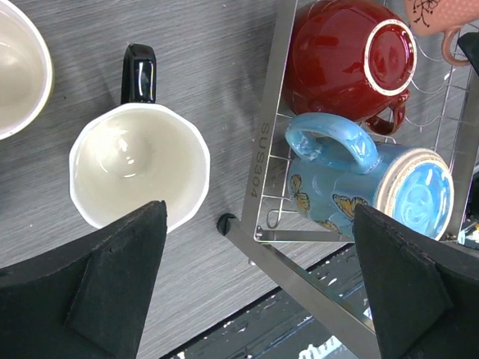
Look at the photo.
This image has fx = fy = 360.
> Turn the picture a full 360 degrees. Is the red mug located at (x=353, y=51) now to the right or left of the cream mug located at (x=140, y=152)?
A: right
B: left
A: right
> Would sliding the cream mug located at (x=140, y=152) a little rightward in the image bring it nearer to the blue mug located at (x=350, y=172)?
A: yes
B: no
A: yes
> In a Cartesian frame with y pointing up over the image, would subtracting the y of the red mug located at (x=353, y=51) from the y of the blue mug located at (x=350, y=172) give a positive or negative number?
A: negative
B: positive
A: negative
